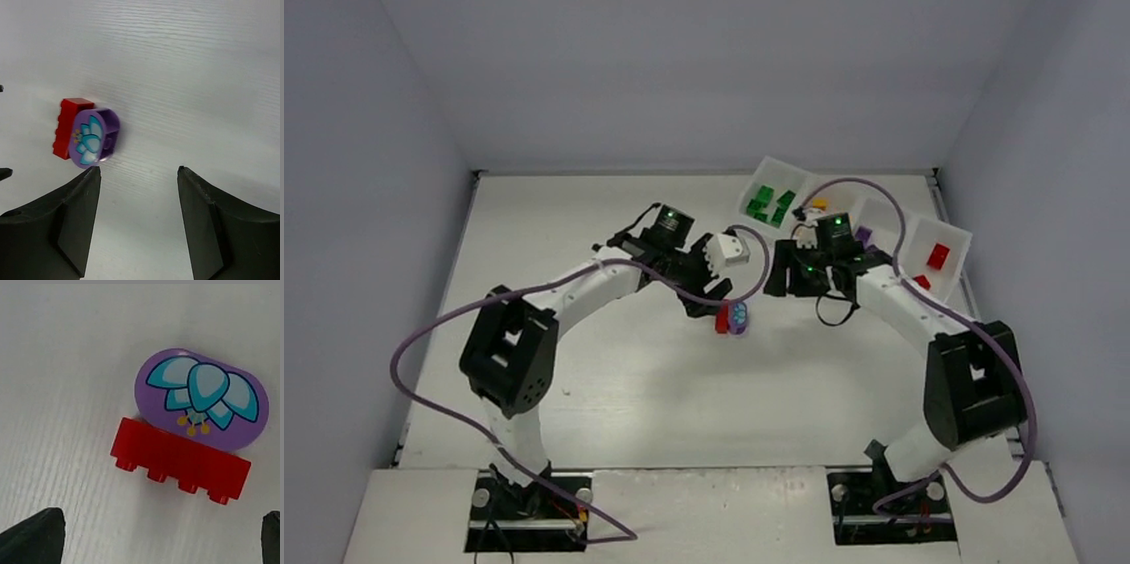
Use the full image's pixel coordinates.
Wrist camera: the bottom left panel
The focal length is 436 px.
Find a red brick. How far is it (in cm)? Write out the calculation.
Location: (180, 461)
Edges: (114, 438), (244, 485)
Size in the image = √((244 - 114)² + (485 - 438)²) = 138 px
Actual size ≈ 6.4 cm
Depth = focal length × actual size / size in the image = 436 × 6.4 / 138 = 20.2 cm
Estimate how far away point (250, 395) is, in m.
0.199
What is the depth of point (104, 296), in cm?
22.3
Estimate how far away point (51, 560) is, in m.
0.136
